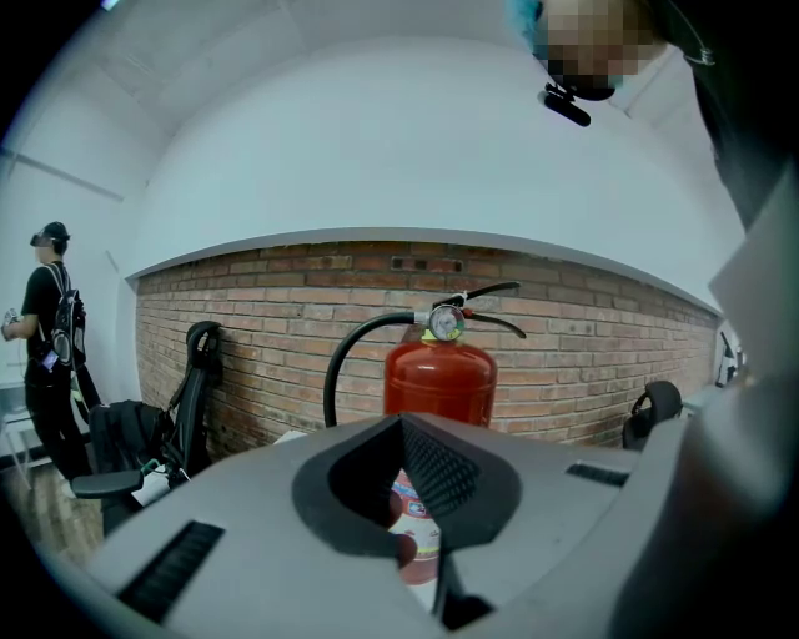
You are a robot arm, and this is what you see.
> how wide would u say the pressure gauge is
approx. 0.034 metres
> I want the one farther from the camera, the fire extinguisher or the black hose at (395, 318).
the black hose
